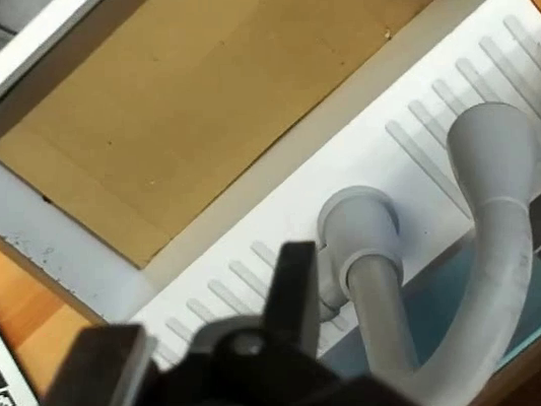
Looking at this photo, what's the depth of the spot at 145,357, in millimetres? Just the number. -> 112
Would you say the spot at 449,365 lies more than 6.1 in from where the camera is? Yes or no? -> Yes
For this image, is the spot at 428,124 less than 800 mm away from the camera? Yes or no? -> Yes
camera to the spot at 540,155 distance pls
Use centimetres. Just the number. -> 44.1
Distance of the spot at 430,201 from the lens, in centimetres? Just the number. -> 45.9
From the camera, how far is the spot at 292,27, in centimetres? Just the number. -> 51.8
